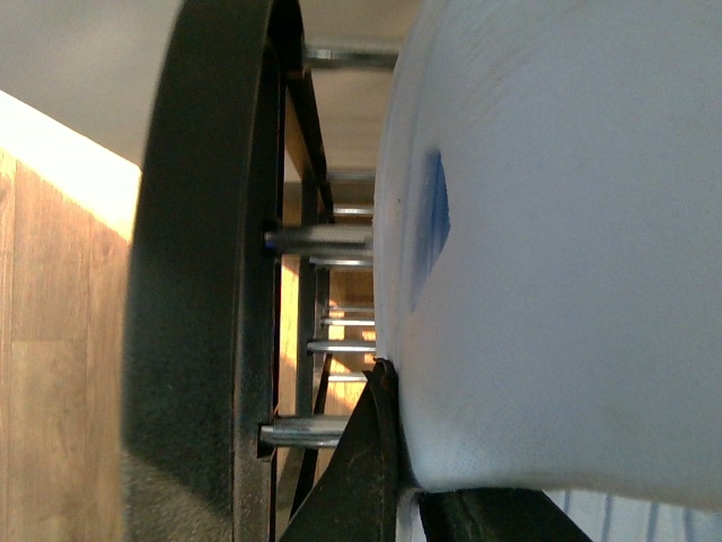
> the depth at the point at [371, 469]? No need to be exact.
~64 millimeters
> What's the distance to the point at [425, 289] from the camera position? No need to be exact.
~76 millimeters
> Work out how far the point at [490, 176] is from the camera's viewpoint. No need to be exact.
~64 millimeters
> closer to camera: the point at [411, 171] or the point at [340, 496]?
the point at [340, 496]
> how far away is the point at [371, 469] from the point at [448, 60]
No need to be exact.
~68 millimeters
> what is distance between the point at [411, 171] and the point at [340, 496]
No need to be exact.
~57 millimeters
